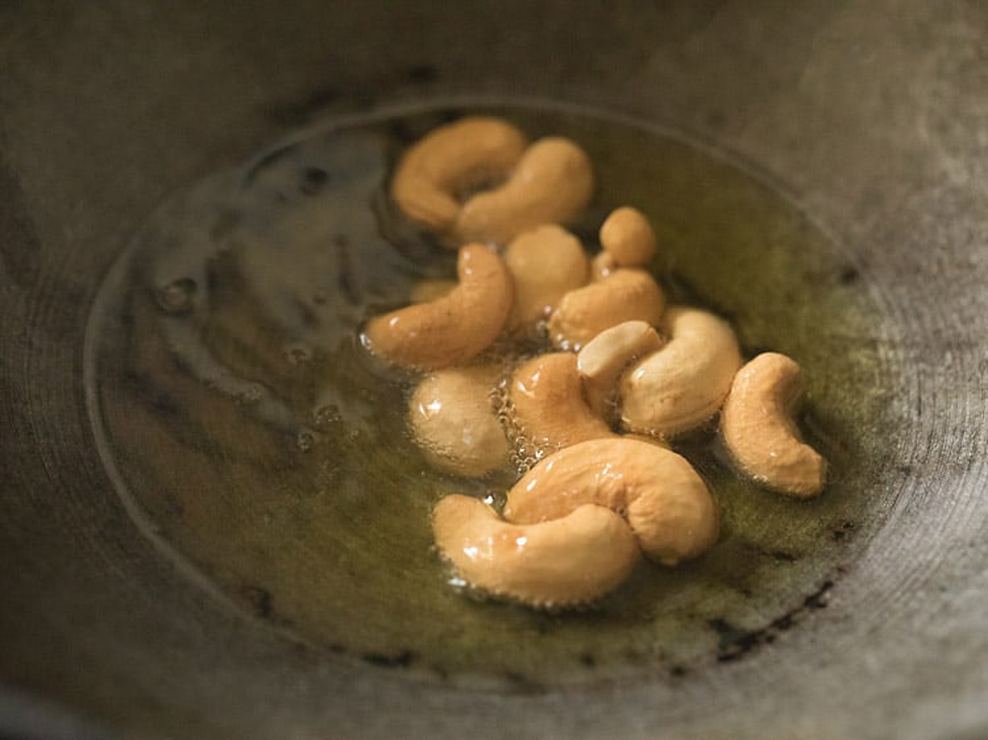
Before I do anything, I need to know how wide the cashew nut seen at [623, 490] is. 1.4 centimeters
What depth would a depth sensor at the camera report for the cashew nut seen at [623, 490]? 20.8 centimeters
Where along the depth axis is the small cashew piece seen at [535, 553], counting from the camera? 20.2 centimeters
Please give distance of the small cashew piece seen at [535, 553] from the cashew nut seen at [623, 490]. 1.5 centimeters
